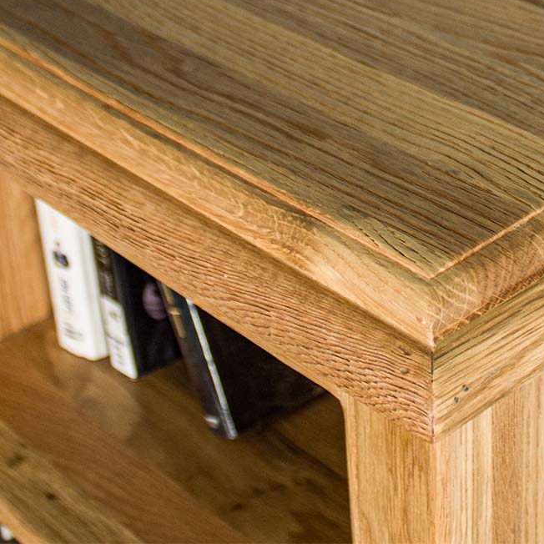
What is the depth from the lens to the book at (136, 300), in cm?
139.4
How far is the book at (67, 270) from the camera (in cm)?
140.7
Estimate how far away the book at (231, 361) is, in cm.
132.2
